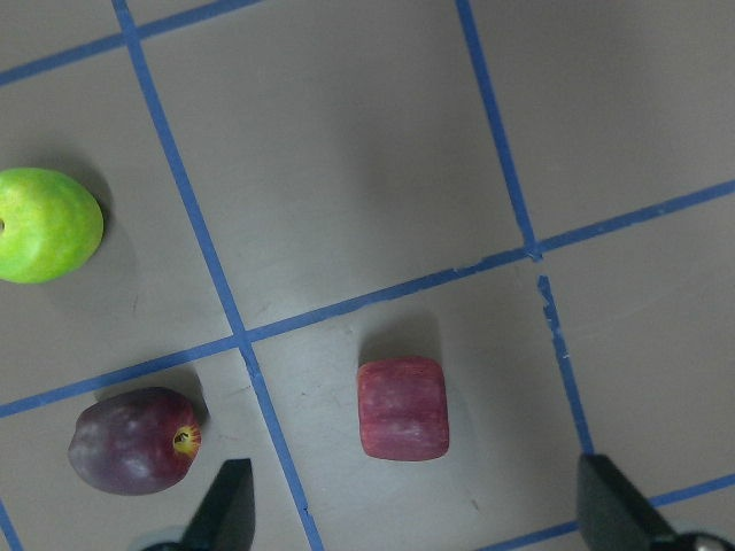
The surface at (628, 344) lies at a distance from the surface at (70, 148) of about 45.7 centimetres.
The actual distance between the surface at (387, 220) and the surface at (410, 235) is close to 2.1 centimetres.
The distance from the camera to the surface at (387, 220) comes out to 40.9 centimetres.
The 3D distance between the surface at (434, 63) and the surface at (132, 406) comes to 33.0 centimetres.
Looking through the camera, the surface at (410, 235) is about 41.1 centimetres away.
